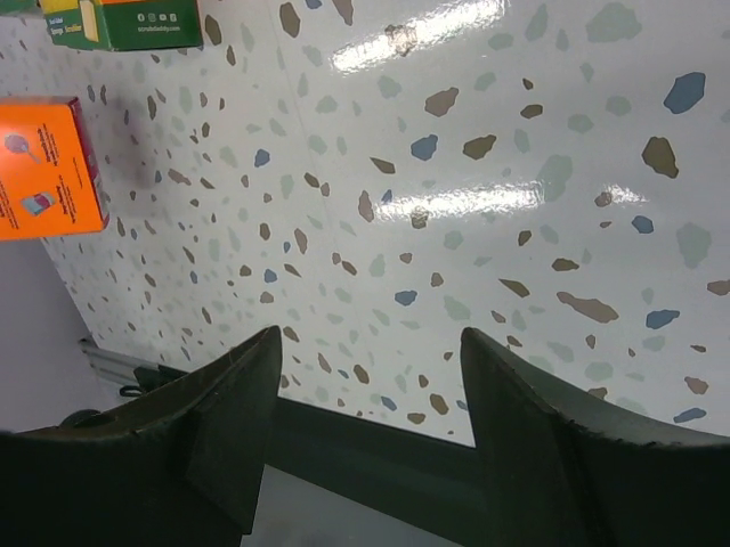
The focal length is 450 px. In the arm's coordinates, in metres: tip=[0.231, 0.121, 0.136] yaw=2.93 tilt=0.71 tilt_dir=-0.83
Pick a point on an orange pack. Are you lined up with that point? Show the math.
Orange pack: at (46, 165)
Going straight down, the gripper lands at: (507, 221)
Error right in the image ≈ -0.330 m
Error up in the image ≈ 0.004 m
Image right, in the arm's axes = (cos(yaw), sin(yaw)) = (cos(2.93), sin(2.93)) = (-0.978, 0.210)
Image up, in the arm's axes = (-sin(yaw), cos(yaw)) = (-0.210, -0.978)
Move = error right × image right + error up × image up = -0.330 × (-0.978, 0.210) + 0.004 × (-0.210, -0.978) = (0.322, -0.073) m
New position = tip + move = (0.231, 0.121) + (0.322, -0.073) = (0.553, 0.048) m
Distance to move = √(0.322² + (-0.073)²) = 0.330 m
Lined up (within 0.02 m)? 0.330 ≥ 0.02, so no
